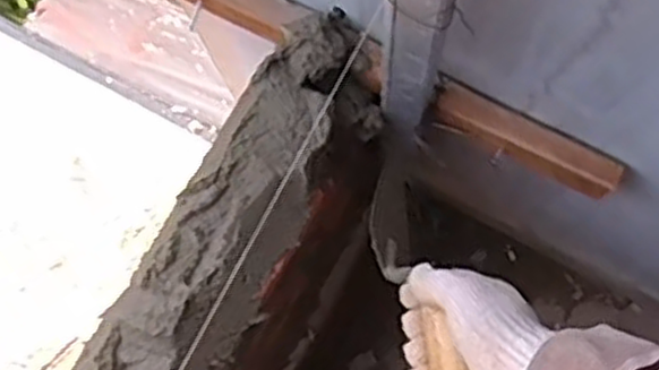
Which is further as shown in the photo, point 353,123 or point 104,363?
point 353,123

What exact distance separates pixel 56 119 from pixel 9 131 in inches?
5.96

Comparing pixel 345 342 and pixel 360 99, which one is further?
pixel 345 342

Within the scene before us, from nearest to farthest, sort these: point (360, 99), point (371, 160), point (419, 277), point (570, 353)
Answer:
point (570, 353), point (419, 277), point (360, 99), point (371, 160)

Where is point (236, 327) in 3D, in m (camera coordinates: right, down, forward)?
(-0.076, 0.116, 0.709)

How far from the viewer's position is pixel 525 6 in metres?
0.533

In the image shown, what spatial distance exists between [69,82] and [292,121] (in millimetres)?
1839

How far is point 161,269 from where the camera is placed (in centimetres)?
68.9

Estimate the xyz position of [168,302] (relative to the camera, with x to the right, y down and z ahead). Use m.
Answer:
(-0.125, 0.090, 0.673)

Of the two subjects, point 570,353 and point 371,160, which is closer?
point 570,353

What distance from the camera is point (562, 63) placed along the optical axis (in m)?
0.590

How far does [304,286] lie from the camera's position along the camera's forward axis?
0.961m

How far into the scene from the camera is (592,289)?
1.316 m

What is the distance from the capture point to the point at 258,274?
71.4 centimetres

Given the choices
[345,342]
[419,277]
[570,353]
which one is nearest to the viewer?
[570,353]

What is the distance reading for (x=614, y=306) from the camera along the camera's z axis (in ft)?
4.314

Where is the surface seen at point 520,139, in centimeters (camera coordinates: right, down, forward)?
(16.5, -3.9, 72.9)

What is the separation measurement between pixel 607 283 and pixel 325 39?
0.751 meters

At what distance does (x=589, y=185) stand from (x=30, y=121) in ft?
6.519

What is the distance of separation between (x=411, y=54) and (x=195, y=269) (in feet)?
0.824

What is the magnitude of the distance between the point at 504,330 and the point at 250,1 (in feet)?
1.247

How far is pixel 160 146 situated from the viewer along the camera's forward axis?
2304 mm

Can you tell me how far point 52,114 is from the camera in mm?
2382
